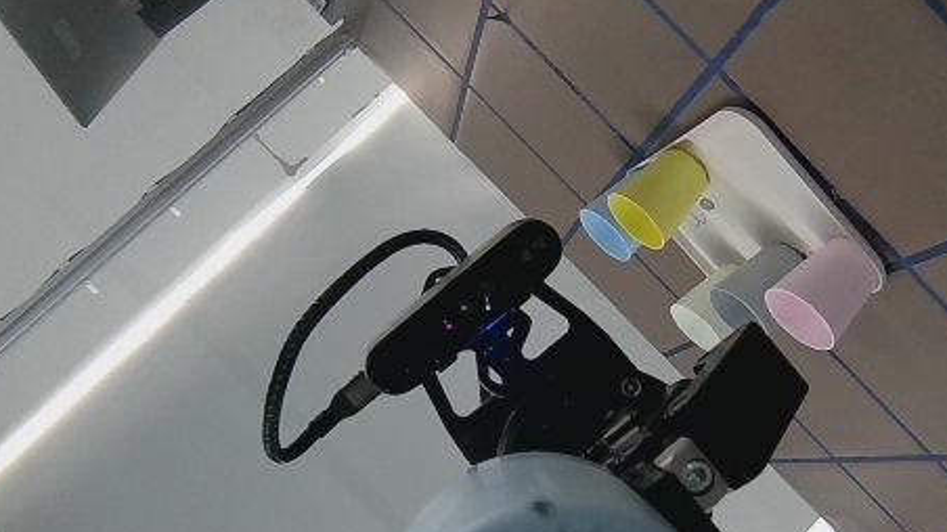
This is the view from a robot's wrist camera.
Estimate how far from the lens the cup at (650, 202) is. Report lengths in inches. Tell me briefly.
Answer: Relative to the camera, the cup at (650, 202) sits at a depth of 38.5 in.
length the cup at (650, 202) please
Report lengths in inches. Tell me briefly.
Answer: The object referred to as the cup at (650, 202) is roughly 4.1 in long.
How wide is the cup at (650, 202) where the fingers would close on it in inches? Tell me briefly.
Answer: Side to side, the width of the cup at (650, 202) is about 2.7 in.
